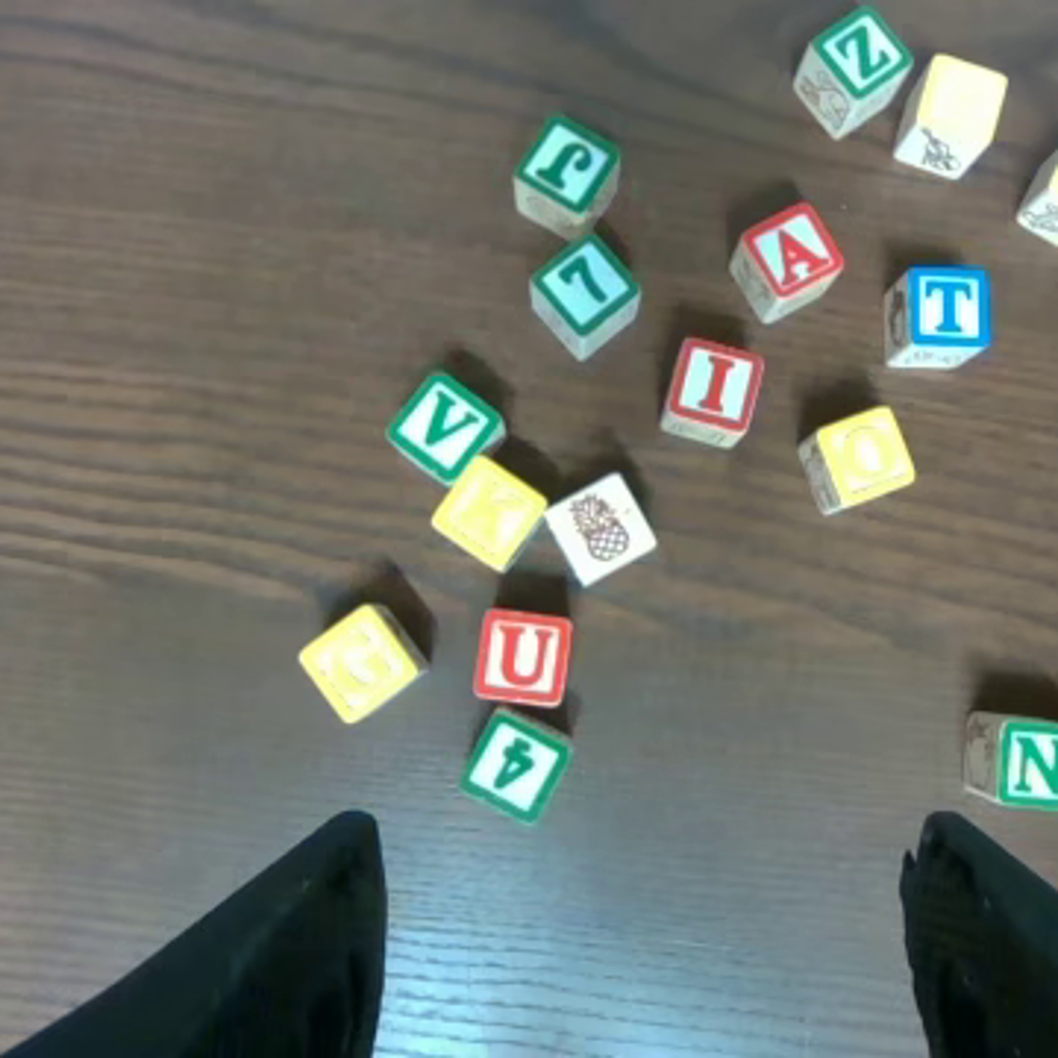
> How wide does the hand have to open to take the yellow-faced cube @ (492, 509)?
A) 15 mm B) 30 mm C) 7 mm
B
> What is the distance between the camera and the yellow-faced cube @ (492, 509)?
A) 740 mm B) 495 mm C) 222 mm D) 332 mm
D
